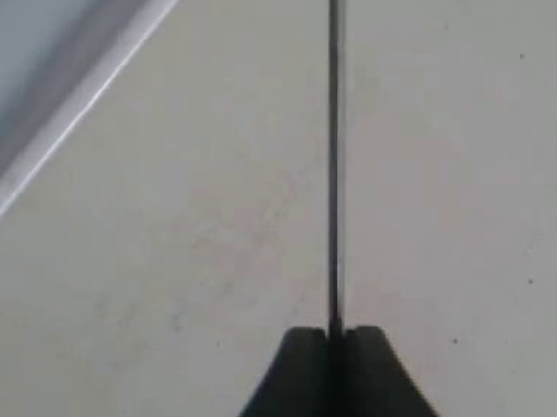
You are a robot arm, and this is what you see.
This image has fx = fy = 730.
Tell me which of the spot at pixel (x=293, y=352) and the metal skewer at (x=336, y=88) is more distant from the lens.
Options: the spot at pixel (x=293, y=352) | the metal skewer at (x=336, y=88)

the metal skewer at (x=336, y=88)

From the camera's point of view, which is nearer: the spot at pixel (x=470, y=212) or the spot at pixel (x=358, y=405)?
Options: the spot at pixel (x=470, y=212) | the spot at pixel (x=358, y=405)

the spot at pixel (x=358, y=405)

How far is the spot at pixel (x=46, y=312) from where the picture was taken?
Options: 21.1 cm | 34.9 cm

21.1 cm

From this vantage point, how far off is the spot at pixel (x=526, y=134)?
Options: 42.8 cm | 20.9 cm

20.9 cm

Please tell me the depth of the spot at pixel (x=551, y=128) as seen from the camera.
Options: 72.6 cm | 20.9 cm | 38.9 cm | 135.3 cm

20.9 cm

Could you estimate how far the spot at pixel (x=324, y=141) is from the camera?
Options: 20.9 cm | 11.0 cm

20.9 cm

